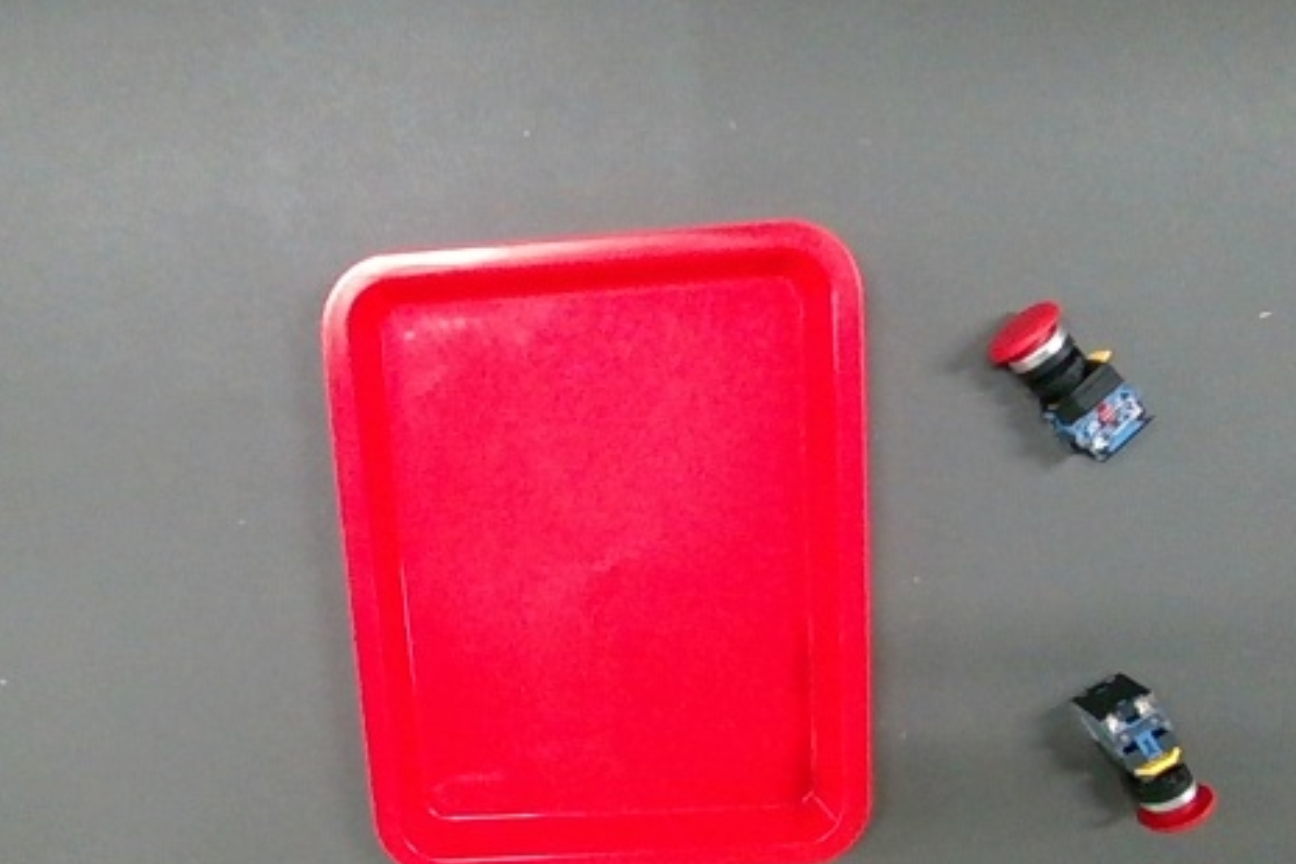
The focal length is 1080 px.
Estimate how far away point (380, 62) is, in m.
0.539
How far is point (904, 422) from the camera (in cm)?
55.7
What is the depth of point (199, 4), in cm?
53.8
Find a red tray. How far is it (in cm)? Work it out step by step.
Location: (597, 553)
Edge pixels: (345, 579), (868, 538)
Span in pixels = sqrt((868 - 345)**2 + (579 - 538)**2) = 525 px
True span ~ 26.8 cm
Depth = focal length * true span / span in pixels = 1080 * 26.8 / 525 = 55.1 cm
